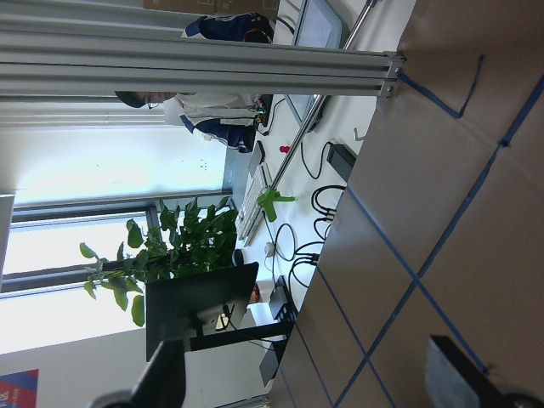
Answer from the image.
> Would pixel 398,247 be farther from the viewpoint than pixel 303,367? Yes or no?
No.
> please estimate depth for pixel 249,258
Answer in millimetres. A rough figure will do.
1647 mm.
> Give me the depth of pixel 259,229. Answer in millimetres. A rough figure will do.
1503 mm.
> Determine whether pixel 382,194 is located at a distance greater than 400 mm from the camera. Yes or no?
Yes.
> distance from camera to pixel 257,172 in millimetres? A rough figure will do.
1391 mm.
